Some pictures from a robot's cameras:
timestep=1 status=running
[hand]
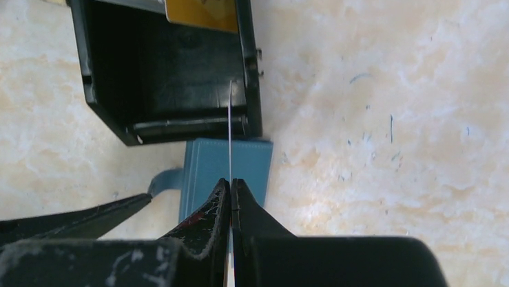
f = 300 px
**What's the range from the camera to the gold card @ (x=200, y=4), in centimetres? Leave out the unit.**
19.6

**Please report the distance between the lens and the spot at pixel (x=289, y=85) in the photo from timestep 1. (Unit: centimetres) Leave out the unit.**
27.1

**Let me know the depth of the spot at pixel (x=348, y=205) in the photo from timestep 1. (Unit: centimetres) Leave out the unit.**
28.7

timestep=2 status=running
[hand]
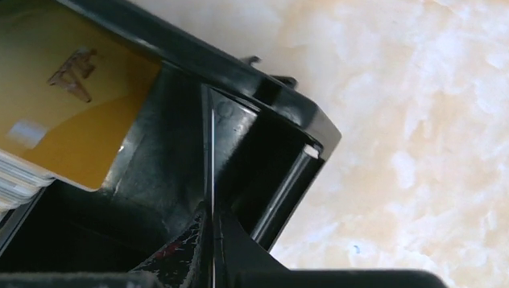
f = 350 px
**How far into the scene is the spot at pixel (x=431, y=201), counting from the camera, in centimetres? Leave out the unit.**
22.9

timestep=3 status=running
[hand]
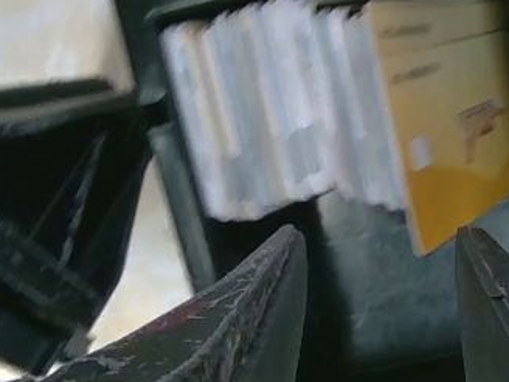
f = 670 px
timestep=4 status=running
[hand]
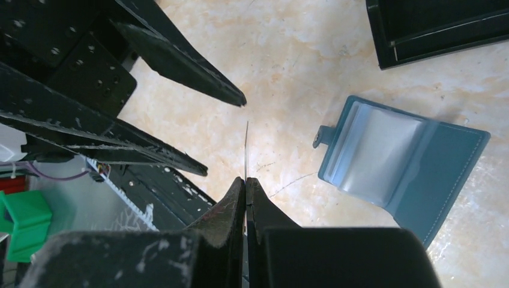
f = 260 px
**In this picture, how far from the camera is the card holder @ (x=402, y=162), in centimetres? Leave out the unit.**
25.7

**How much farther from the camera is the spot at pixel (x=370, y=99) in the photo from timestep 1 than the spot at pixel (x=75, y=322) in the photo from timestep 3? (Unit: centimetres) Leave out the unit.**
6.7

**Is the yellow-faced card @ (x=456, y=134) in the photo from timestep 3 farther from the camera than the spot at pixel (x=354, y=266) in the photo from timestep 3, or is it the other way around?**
spot at pixel (x=354, y=266) in the photo from timestep 3

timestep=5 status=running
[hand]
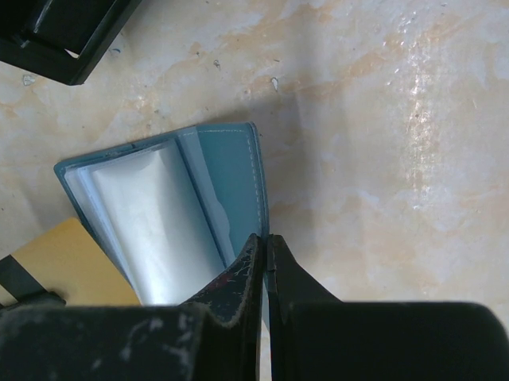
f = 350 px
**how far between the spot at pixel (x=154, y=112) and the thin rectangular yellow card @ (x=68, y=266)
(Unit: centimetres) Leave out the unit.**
10.4

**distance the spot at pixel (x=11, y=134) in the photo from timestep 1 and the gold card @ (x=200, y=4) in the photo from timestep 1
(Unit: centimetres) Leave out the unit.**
24.6

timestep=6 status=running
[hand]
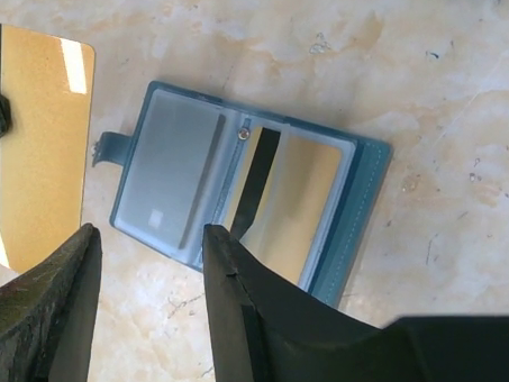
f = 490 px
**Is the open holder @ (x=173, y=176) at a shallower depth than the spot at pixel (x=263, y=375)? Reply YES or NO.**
NO

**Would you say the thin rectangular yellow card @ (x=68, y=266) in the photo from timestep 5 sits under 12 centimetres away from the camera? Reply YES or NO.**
NO

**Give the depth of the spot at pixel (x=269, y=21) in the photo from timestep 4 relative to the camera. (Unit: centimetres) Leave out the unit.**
33.7

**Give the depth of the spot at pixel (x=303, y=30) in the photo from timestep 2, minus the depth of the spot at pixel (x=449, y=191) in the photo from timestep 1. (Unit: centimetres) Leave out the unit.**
-9.5

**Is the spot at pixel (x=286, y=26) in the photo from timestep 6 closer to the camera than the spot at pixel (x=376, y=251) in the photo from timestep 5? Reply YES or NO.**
NO

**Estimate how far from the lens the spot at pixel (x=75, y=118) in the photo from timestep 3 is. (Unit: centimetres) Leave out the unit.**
20.9

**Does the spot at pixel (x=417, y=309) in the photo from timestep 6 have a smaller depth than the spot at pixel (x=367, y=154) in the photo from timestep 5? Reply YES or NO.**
NO

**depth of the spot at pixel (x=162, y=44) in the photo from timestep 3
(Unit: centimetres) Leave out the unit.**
18.5

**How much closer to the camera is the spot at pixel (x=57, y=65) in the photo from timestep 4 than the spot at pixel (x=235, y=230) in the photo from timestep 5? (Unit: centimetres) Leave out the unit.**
7.2

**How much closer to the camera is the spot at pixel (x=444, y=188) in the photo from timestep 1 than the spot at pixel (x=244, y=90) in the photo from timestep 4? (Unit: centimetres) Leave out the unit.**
8.5

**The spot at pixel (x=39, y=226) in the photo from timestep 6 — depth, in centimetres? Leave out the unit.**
15.0

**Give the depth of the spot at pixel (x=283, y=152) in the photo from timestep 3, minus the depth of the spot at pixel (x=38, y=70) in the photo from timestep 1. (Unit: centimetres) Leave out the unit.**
-9.3

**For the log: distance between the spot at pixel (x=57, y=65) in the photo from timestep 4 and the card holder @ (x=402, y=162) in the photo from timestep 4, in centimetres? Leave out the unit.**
28.3

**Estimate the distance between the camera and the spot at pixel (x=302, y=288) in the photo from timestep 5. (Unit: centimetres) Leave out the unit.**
8.6

